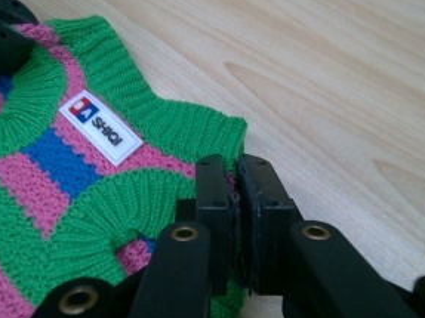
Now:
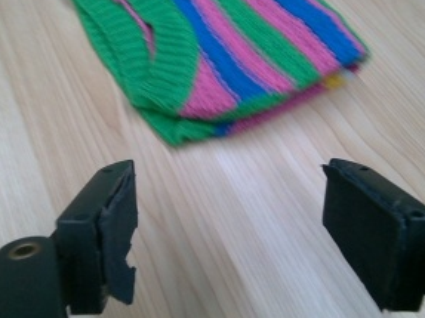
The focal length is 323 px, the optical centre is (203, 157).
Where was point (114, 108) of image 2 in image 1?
out of view
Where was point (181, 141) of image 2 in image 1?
out of view
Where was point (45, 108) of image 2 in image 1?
out of view
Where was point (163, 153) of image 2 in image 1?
out of view
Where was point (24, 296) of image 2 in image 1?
on the gripper
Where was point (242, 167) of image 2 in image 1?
out of view
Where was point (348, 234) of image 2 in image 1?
on the gripper
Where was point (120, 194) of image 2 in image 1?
on the gripper
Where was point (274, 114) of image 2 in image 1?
out of view
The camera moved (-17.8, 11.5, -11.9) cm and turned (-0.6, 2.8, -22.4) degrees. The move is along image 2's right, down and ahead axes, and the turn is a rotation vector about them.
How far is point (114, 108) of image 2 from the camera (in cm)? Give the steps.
In image 1: out of view, so can't triangulate
Depth ≈ 16.3 cm
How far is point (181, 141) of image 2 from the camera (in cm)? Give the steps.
In image 1: out of view, so can't triangulate
Depth ≈ 16.1 cm
